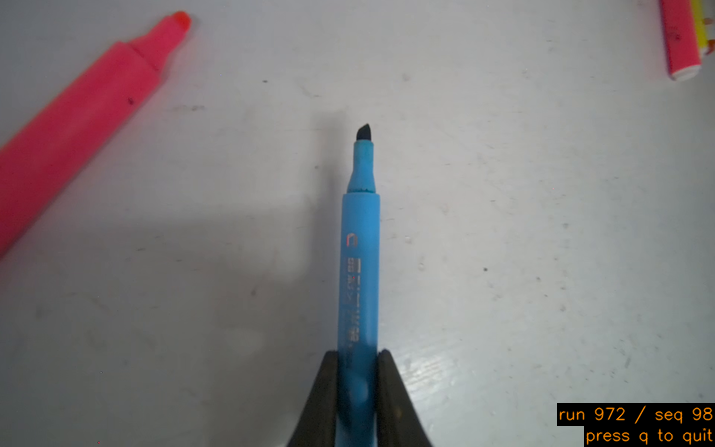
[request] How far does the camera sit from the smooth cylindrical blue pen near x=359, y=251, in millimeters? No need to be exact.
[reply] About 90 mm from the camera.
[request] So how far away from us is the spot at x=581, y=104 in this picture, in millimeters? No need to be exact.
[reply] Somewhere near 177 mm.
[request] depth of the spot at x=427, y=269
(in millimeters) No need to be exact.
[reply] It's 127 mm away.
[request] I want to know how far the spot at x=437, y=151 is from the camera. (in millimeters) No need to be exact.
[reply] It's about 135 mm away.
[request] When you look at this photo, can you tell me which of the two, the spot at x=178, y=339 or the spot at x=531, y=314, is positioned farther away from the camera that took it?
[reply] The spot at x=531, y=314 lies farther out.
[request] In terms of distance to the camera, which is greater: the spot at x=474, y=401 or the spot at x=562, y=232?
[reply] Farther: the spot at x=562, y=232
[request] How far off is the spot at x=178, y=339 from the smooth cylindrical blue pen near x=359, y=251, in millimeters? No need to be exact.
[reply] They're about 75 mm apart.
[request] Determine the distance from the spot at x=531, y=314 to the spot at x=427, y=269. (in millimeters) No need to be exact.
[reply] About 72 mm.
